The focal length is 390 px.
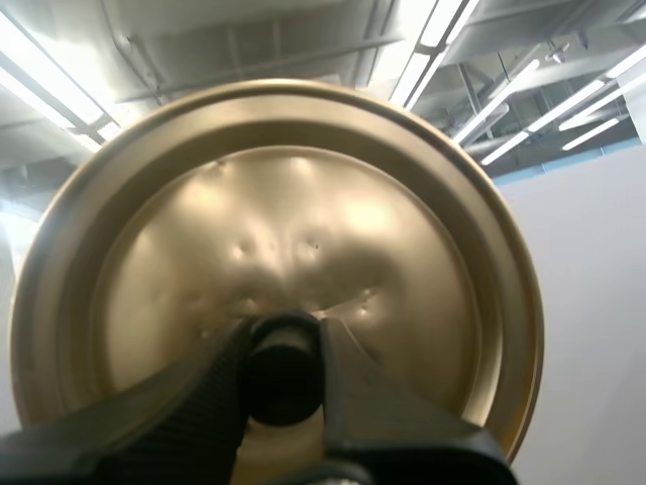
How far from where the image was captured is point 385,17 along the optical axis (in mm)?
2209

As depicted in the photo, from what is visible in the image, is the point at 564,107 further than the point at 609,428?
Yes

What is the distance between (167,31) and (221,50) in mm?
292

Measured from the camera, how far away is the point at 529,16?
262.5 cm

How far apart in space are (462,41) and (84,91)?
235.8cm

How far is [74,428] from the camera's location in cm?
6.1

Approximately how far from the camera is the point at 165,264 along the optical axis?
14.2 centimetres

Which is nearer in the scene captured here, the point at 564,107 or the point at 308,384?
the point at 308,384

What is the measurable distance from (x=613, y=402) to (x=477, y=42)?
279.9cm

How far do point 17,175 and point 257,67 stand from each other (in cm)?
217.5

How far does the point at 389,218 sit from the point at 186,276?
0.08m

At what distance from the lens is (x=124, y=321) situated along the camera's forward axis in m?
0.14

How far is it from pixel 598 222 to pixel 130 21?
7.157 feet

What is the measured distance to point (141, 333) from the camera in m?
0.14

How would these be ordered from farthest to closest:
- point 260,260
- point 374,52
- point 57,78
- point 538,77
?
point 538,77 > point 374,52 > point 57,78 > point 260,260

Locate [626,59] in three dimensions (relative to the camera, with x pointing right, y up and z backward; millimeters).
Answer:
(2862, 1763, -3760)

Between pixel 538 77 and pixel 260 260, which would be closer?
pixel 260 260

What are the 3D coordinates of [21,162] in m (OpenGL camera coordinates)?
(-2.122, 0.546, -2.672)

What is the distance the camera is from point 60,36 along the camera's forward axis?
1912 millimetres

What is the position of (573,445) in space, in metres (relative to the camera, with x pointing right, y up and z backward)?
(0.362, -0.302, -0.577)

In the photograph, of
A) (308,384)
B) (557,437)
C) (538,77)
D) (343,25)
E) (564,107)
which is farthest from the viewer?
(564,107)

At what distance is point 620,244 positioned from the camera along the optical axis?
62.8 centimetres

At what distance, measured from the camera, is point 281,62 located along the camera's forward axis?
7.780 feet
